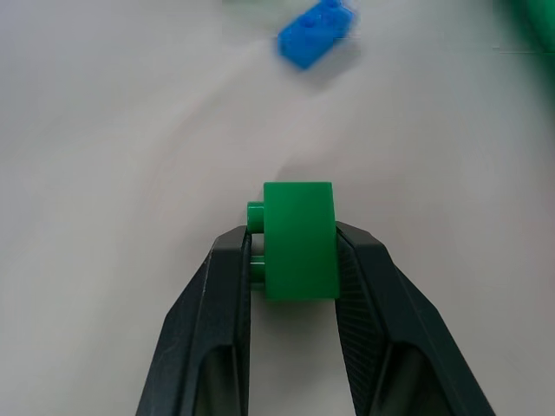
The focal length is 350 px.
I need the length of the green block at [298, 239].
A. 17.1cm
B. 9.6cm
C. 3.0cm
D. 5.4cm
C
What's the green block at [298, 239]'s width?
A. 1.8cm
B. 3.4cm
A
